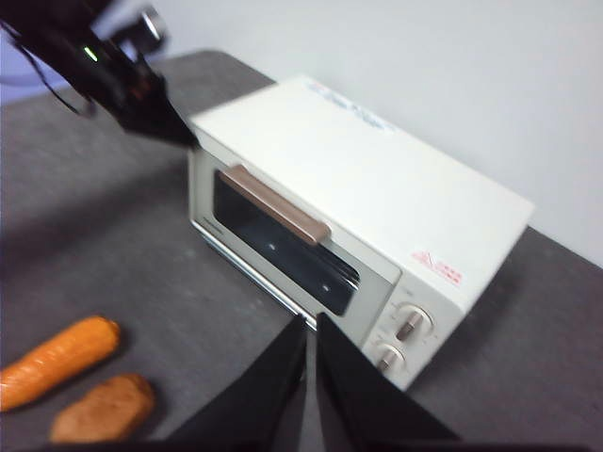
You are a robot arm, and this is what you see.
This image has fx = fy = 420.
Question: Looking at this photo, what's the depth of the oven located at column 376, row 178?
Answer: 18.2 inches.

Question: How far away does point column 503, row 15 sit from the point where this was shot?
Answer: 25.4 inches.

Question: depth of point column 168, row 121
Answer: 18.1 inches.

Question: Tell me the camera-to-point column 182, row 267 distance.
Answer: 22.8 inches.

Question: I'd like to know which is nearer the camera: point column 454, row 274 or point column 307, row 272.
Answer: Point column 454, row 274.

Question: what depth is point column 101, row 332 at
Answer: 18.1 inches.

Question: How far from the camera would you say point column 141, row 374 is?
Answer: 18.5 inches.

